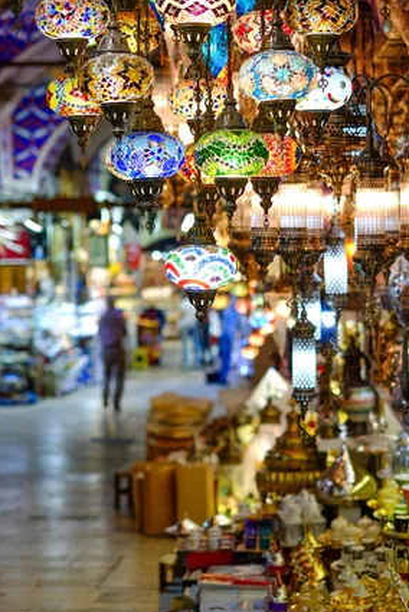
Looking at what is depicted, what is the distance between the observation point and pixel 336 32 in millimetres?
3564

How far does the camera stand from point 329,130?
468cm

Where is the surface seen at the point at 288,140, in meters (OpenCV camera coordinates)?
(0.27, -0.53, 4.42)

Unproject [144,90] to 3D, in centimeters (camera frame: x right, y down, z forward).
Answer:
(-16, -59, 372)

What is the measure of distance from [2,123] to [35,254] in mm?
4422

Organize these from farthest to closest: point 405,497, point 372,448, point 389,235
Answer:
point 372,448 → point 405,497 → point 389,235

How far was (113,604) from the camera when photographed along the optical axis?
7.71m

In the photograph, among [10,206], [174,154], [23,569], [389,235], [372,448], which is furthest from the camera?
[10,206]

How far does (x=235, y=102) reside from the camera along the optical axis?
12.6 ft

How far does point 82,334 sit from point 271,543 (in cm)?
1522

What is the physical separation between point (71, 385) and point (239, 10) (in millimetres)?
15223

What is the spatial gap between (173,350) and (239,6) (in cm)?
2158

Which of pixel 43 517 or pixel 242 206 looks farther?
pixel 43 517

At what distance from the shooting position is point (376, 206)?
4.61 metres

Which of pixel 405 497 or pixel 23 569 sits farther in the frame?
pixel 23 569

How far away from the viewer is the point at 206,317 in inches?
159

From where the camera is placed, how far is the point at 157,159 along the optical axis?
377cm

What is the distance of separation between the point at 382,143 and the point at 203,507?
4.51 metres

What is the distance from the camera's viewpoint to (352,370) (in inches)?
279

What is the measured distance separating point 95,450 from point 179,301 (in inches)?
551

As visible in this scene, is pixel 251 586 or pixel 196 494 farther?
pixel 196 494

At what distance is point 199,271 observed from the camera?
397 cm

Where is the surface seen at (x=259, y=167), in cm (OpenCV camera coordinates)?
(15, -38, 372)
